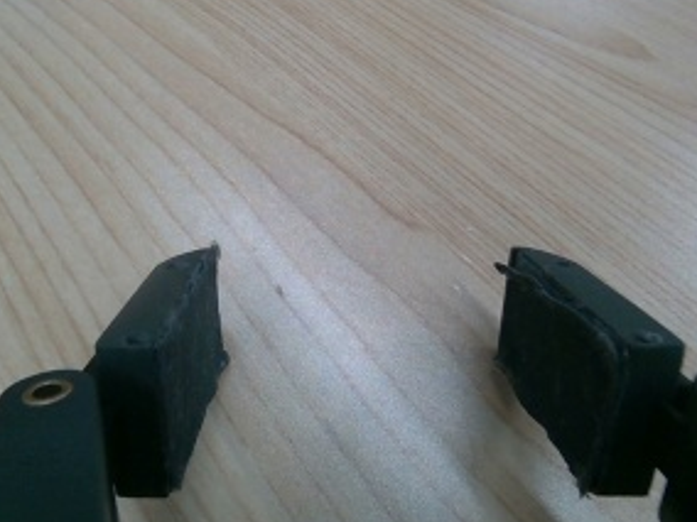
From this vantage point, how far off is the surface at (x=516, y=518) in inches? Tell me briefly. Approximately 3.7 inches.
Tell me the distance from the viewpoint to the surface at (x=371, y=20). (Unit: inches) Answer in a sentence. It's about 6.4 inches away.
What's the depth to the surface at (x=116, y=359) in inches? Tell me briefly. About 2.4 inches.
What's the z-distance of the surface at (x=516, y=180) from the camera in inches? Tell me briefly. Maybe 5.2 inches.
How far away does the surface at (x=521, y=378) sit from the point where this was shot in inches? Answer in a sentence. Its depth is about 3.7 inches.
The surface at (x=266, y=194) or the surface at (x=57, y=383), farther from camera? Answer in a sentence. The surface at (x=266, y=194) is the more distant one.
Calculate the distance from the surface at (x=371, y=20) to the surface at (x=266, y=194). (Unit: inches) Tell me briefly. approx 2.8 inches
